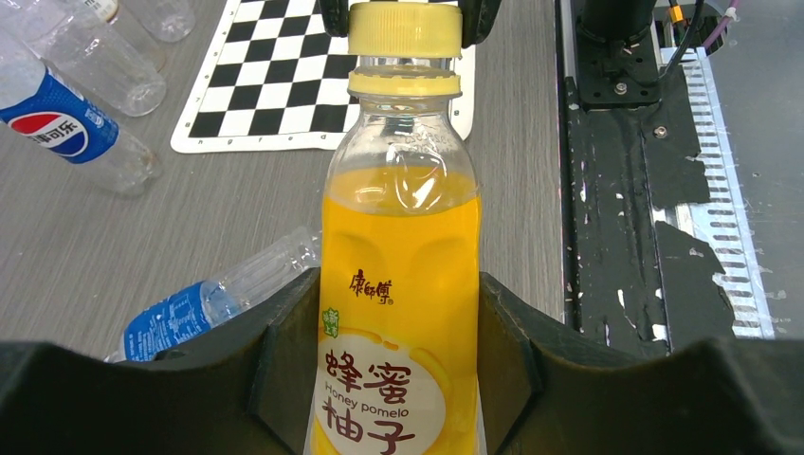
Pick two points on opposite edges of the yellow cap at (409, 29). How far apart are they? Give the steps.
Physical size ≈ 2.7 cm
Edges: (349, 27), (461, 31)
Size in the image = √((461 - 349)² + (31 - 27)²) = 112 px
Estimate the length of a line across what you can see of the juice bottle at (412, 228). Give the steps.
Physical size ≈ 4.6 cm
Edges: (323, 227), (478, 230)
Size in the image = √((478 - 323)² + (230 - 227)²) = 155 px
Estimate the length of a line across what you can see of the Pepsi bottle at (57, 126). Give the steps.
Physical size ≈ 5.6 cm
Edges: (42, 146), (83, 96)
Size in the image = √((83 - 42)² + (146 - 96)²) = 65 px
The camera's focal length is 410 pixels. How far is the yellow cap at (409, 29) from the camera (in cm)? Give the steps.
Distance = focal length × physical size / size in the image = 410 × 2.7 / 112 = 9.9 cm
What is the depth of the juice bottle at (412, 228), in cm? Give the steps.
Distance = focal length × physical size / size in the image = 410 × 4.6 / 155 = 12.2 cm
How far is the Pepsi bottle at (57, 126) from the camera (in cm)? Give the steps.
Distance = focal length × physical size / size in the image = 410 × 5.6 / 65 = 35.3 cm
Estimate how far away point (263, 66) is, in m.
0.491
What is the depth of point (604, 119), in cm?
37.9
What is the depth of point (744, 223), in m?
0.318
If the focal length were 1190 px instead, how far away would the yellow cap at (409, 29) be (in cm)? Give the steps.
Distance = focal length × physical size / size in the image = 1190 × 2.7 / 112 = 28.7 cm
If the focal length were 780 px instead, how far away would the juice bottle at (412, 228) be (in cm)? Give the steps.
Distance = focal length × physical size / size in the image = 780 × 4.6 / 155 = 23.1 cm
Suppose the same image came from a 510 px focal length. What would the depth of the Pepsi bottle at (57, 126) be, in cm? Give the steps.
Distance = focal length × physical size / size in the image = 510 × 5.6 / 65 = 43.9 cm
